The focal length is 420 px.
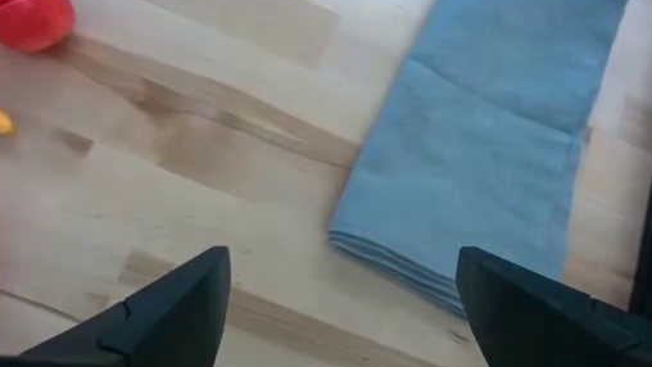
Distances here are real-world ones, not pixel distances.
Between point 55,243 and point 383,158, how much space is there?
0.584ft

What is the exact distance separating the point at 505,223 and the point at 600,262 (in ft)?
0.24

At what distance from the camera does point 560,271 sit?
23.3 centimetres

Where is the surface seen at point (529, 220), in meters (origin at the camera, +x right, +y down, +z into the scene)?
(0.117, 0.021, 0.242)

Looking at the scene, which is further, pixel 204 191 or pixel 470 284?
pixel 204 191

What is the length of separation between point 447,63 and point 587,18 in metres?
0.10

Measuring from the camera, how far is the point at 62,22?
210mm

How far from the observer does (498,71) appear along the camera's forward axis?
0.867 ft

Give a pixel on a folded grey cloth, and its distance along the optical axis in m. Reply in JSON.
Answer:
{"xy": [498, 117], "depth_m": 0.258}

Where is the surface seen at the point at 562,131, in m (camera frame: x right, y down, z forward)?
(0.145, -0.032, 0.259)

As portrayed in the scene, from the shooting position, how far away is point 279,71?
0.25 metres

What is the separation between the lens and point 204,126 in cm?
23.5

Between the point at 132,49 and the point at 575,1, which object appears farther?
the point at 575,1

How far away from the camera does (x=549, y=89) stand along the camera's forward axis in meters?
0.27

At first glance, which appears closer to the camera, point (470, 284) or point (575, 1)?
point (470, 284)

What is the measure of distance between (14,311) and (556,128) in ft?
1.03

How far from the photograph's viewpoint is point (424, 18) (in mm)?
275

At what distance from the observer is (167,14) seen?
0.807ft
